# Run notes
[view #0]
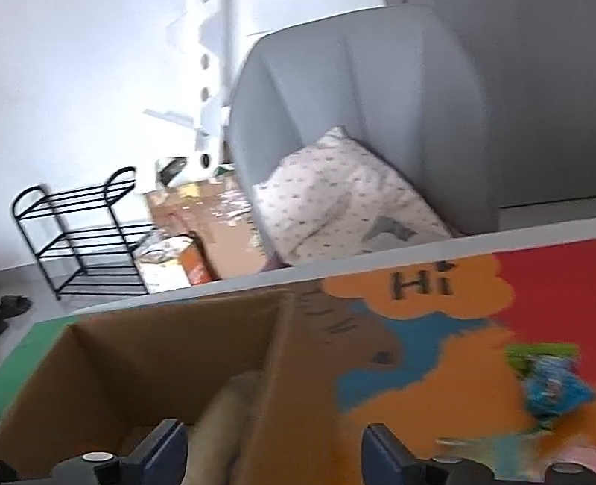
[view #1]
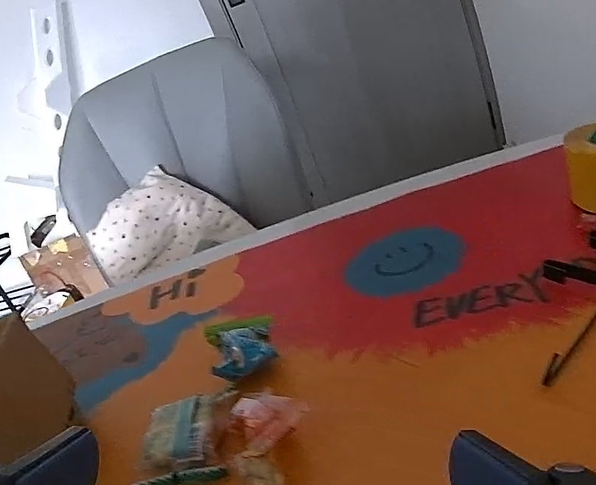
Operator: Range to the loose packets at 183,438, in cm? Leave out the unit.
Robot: 30.5
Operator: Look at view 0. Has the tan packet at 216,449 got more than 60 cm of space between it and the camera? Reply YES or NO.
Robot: NO.
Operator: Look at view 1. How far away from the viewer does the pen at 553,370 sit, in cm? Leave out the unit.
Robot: 28.0
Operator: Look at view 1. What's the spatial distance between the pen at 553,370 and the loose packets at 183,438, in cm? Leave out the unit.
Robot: 21.5
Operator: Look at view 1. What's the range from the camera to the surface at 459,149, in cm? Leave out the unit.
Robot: 203.7
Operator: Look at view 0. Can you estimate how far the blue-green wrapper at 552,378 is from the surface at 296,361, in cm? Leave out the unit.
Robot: 14.8
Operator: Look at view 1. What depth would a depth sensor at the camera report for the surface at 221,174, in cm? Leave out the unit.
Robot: 108.2
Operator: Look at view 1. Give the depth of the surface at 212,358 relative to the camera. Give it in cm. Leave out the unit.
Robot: 40.4
